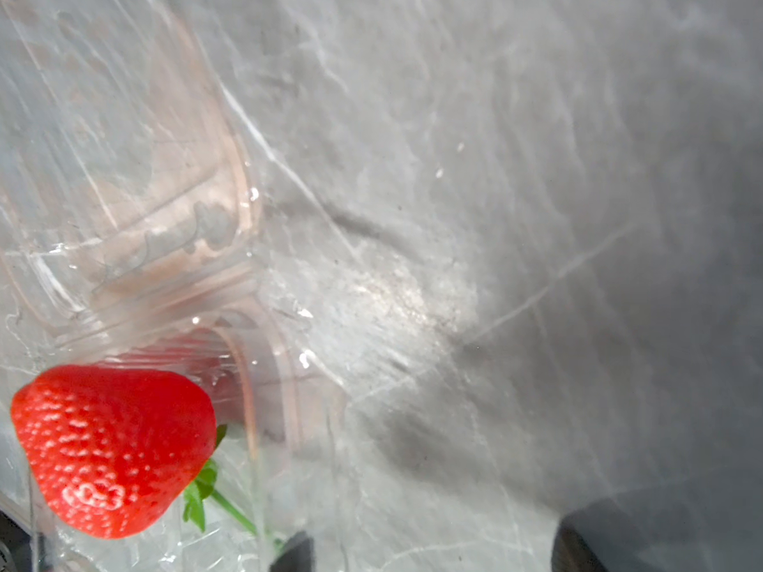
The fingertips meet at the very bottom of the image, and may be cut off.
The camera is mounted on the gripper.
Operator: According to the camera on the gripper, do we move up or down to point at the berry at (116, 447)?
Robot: up
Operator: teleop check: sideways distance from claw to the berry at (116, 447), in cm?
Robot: left: 7.6
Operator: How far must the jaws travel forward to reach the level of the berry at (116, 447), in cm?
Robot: 1.4
